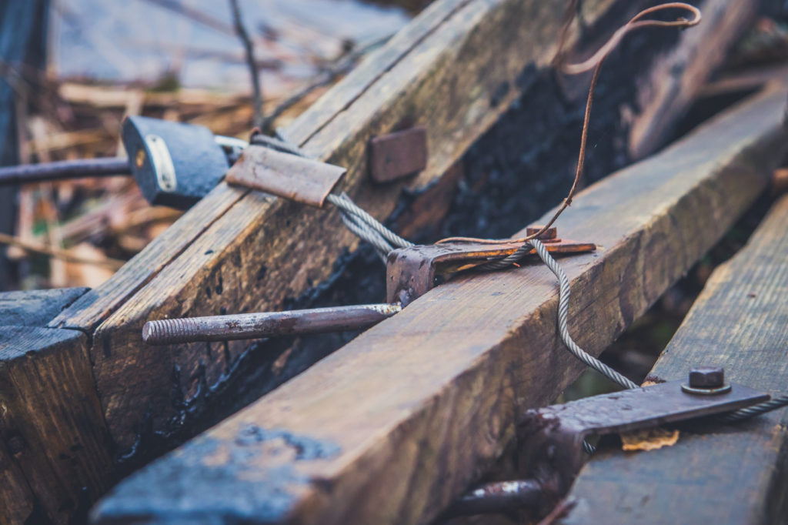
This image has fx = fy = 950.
Give the depth of the rusted steel anchor plate at x=610, y=416 relative to the camera.
A: 23.3 centimeters
B: 108.6 centimeters
C: 39.0 centimeters
D: 65.0 centimeters
-> C
Roughly how far is the metal clamp at x=454, y=260 from the spot at x=201, y=253 in the actual scene?
A: 7.9 centimeters
B: 24.9 centimeters
C: 44.3 centimeters
D: 14.0 centimeters
-> D
how far away is the threaded rod at x=265, y=325 from the camera in this shot
A: 112.5 centimeters
B: 43.9 centimeters
C: 70.2 centimeters
-> B
Find out if the metal clamp at x=454, y=260 is farther than 100 centimeters from the camera
A: No
B: Yes
-> A
What's the camera's distance to the padlock?
A: 118.9 centimeters
B: 57.3 centimeters
C: 82.6 centimeters
D: 171.1 centimeters
-> B
What's the camera depth reading for the braided metal cable at x=564, y=322?
A: 22.9 centimeters
B: 43.3 centimeters
C: 12.1 centimeters
-> B
